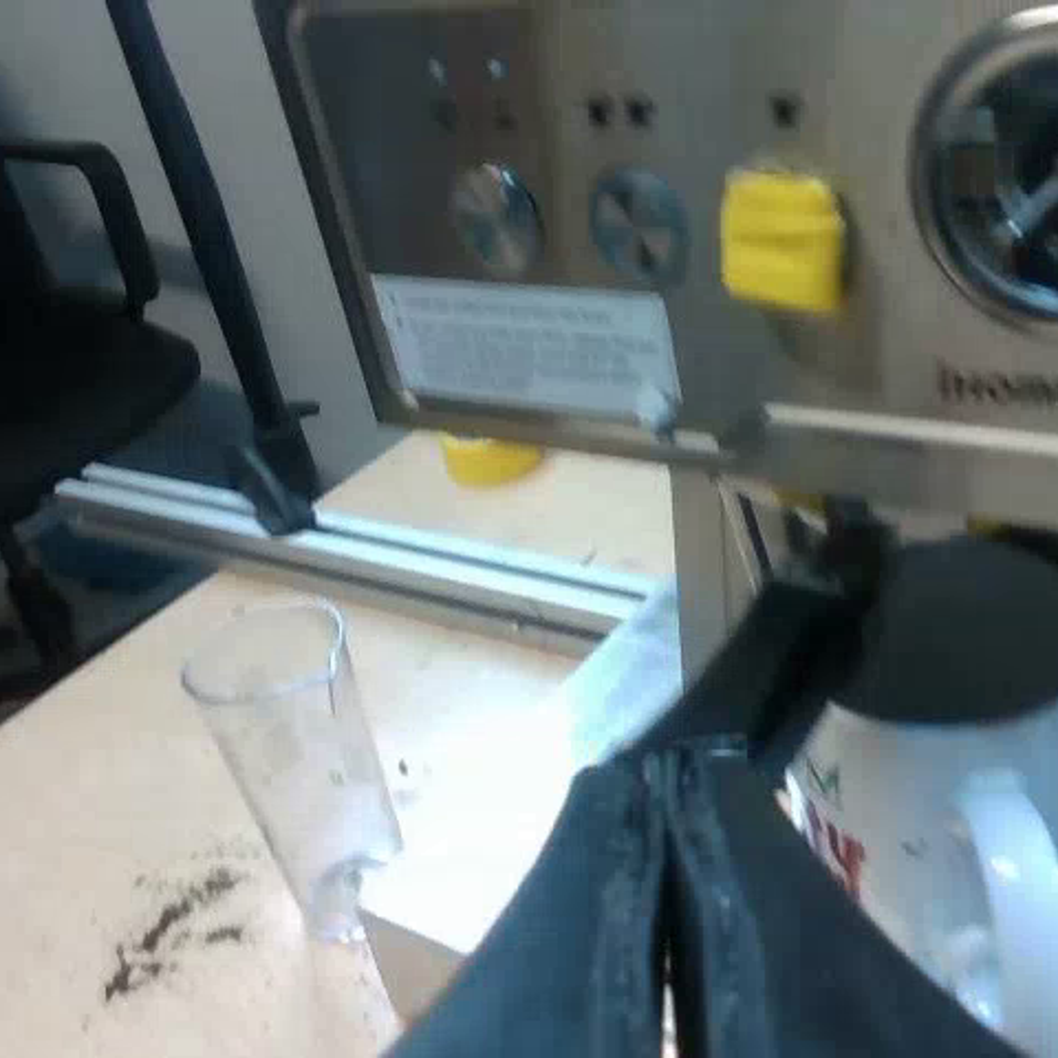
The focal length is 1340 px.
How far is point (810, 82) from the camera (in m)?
0.21
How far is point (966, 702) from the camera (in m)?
0.31
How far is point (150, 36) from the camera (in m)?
0.84
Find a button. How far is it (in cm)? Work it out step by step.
Position in the image: (783, 221)
Edge pixels: (780, 308), (785, 174)
Size in the image = sqrt((785 - 780)^2 + (308 - 174)^2) = 134 px
Real size: about 2.1 cm
Distance = focal length * real size / size in the image = 1340 * 2.1 / 134 = 21.0 cm
